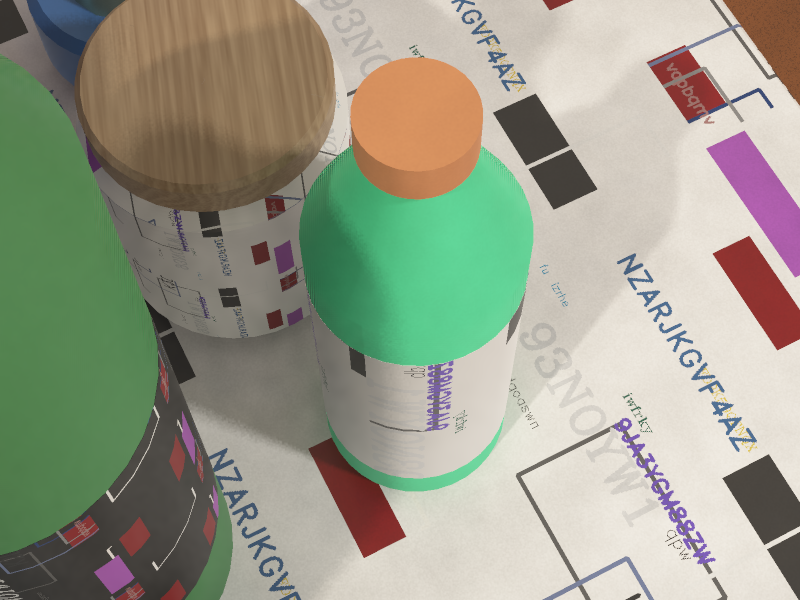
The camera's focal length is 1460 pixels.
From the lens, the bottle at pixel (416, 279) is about 0.356 m away.
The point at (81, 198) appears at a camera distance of 0.269 m.
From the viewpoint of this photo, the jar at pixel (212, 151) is 0.422 m away.
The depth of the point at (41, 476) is 0.298 m.
